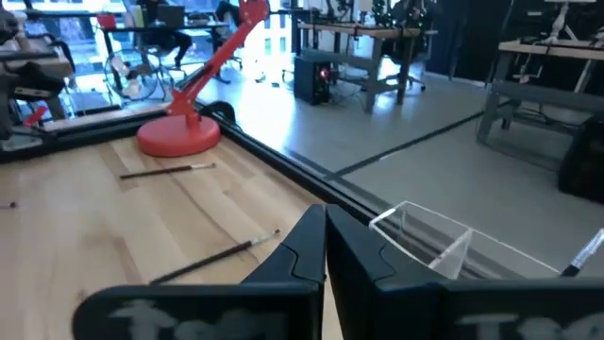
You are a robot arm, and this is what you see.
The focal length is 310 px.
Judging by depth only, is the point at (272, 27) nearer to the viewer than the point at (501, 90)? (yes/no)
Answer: No.
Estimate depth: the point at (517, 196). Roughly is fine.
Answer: 6 ft.
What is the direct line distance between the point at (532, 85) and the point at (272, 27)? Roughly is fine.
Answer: 12 ft.
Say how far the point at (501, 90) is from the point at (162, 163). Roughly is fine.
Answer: 9 ft.
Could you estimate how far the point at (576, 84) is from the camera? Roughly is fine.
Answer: 7 ft.
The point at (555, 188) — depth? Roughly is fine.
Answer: 7 ft.
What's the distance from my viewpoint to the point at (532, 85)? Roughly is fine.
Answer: 7 ft.
